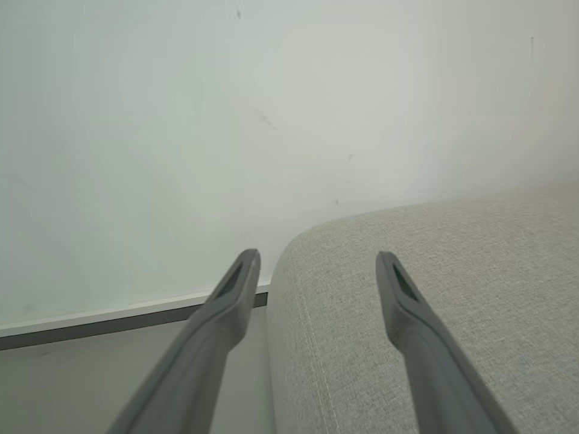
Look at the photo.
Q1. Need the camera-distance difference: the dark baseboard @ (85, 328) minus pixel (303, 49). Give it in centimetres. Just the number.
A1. 17.4

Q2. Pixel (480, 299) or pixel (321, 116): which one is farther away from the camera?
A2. pixel (321, 116)

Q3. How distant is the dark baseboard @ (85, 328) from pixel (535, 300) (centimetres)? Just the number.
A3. 83.0

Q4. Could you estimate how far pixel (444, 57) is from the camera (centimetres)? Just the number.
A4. 52.9

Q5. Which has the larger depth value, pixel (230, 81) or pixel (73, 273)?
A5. pixel (73, 273)

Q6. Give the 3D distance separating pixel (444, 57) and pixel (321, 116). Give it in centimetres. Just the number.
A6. 25.3

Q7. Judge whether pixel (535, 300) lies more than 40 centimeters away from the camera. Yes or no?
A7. No.

